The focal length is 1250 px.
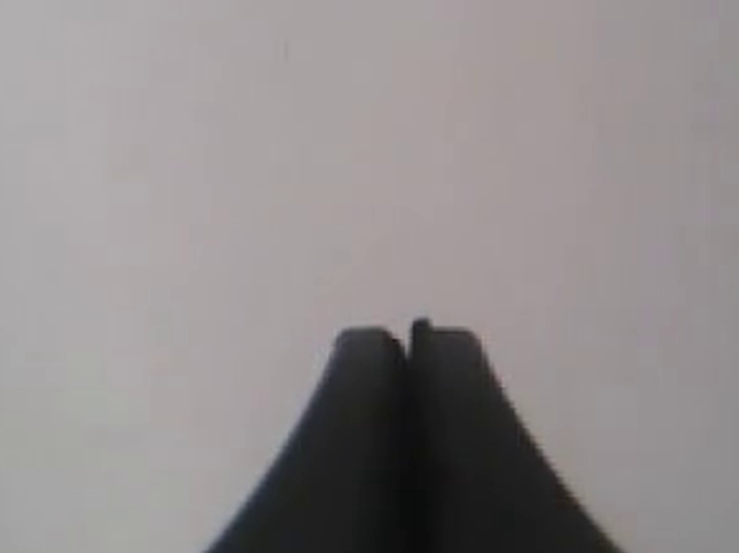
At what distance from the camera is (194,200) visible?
28.3 cm

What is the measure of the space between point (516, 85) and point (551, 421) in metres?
0.08

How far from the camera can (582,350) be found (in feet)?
0.97

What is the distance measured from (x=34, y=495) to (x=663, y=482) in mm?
150

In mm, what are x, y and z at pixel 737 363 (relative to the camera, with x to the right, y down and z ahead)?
(85, 20, 297)

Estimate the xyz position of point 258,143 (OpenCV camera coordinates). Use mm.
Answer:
(-25, -29, 278)

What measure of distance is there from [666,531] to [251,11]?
0.523ft

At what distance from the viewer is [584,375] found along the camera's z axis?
11.76 inches

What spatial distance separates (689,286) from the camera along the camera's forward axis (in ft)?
0.95

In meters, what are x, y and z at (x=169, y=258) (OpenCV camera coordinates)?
(-0.045, -0.004, 0.288)

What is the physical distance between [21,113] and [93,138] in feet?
0.05

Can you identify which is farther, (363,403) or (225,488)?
(225,488)

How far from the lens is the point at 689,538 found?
0.32 meters

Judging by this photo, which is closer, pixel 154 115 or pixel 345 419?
pixel 345 419

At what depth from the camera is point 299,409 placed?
0.30m

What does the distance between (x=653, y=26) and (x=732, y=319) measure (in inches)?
2.84

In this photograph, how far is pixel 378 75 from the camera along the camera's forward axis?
0.889 feet

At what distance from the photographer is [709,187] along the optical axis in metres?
0.28

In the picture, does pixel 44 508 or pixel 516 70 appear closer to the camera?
pixel 516 70

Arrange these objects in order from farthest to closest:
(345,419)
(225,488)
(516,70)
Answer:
(225,488), (516,70), (345,419)

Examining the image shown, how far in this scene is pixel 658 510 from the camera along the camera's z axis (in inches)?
12.29

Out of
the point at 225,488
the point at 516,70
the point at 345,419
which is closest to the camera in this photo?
the point at 345,419

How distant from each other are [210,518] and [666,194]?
133 millimetres
